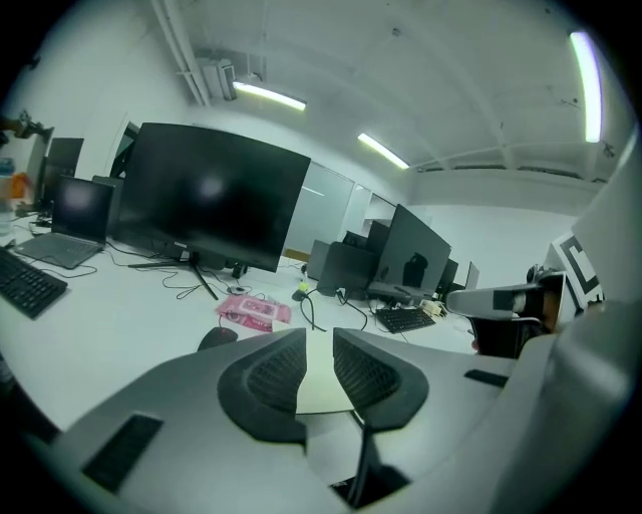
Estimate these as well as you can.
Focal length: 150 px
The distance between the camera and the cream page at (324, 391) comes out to 21.7 cm.
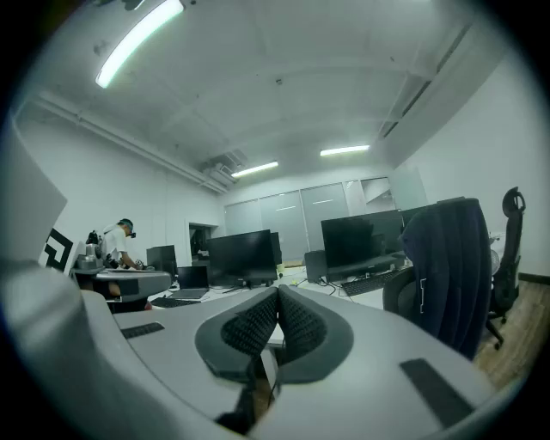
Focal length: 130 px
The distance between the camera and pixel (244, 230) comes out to 394.7 cm.
